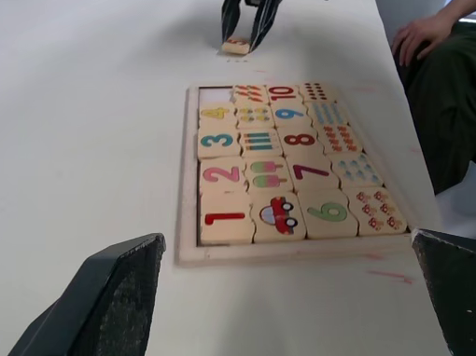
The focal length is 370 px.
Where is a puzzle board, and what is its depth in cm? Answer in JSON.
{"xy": [285, 183], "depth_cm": 22.0}
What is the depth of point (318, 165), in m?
0.235
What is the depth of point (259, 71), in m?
0.356
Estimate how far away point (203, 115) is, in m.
0.279
